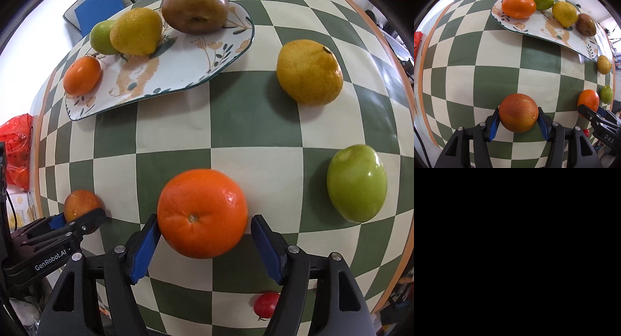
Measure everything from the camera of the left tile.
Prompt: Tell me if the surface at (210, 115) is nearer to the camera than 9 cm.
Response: No.

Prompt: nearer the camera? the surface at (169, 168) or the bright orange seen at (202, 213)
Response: The bright orange seen at (202, 213).

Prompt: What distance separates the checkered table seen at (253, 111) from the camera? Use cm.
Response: ~12.4 cm.

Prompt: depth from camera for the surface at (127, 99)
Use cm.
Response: ~12.7 cm.

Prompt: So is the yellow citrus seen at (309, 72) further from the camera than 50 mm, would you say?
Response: Yes.

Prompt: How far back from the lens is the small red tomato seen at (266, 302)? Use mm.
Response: ~110 mm.

